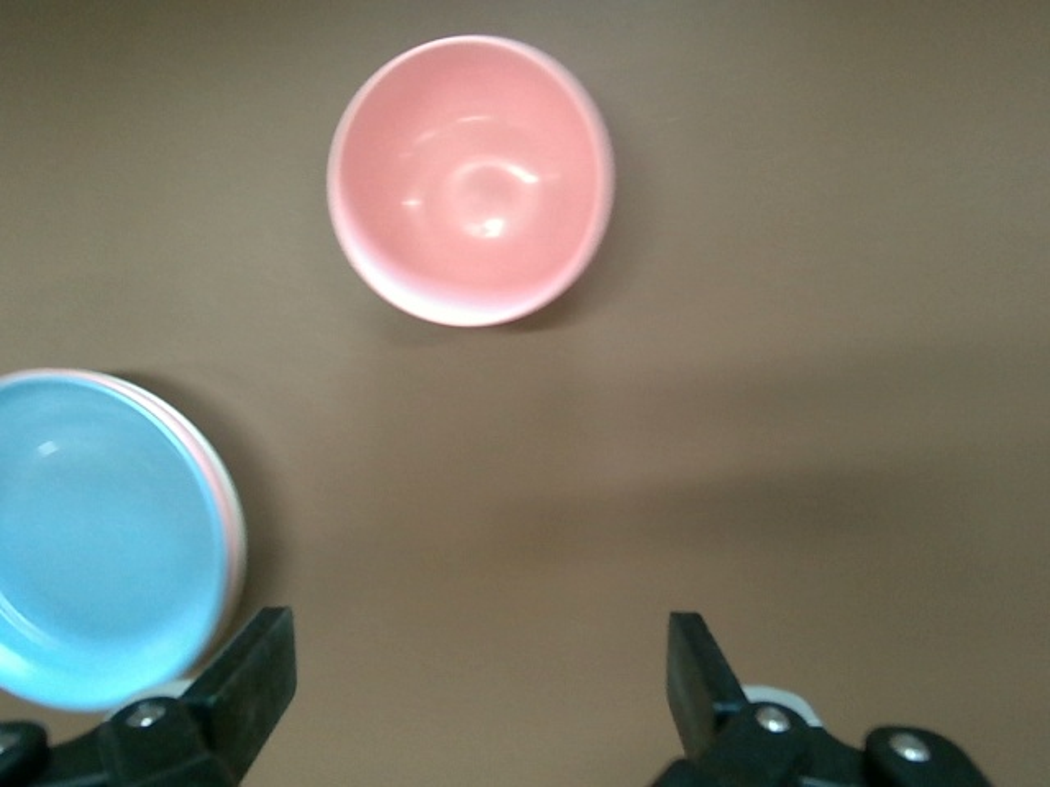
Input: Looking at this photo, what's the depth of the pink plate @ (471, 154)? Round it. Don't use digits.
Output: thirty-four centimetres
Input: Estimate the camera's range to the blue plate @ (115, 556). Round it. Don't use digits.
Output: forty centimetres
Input: Any idea how wide the pink plate @ (471, 154) is? Round it. Don't use digits.
Output: fourteen centimetres
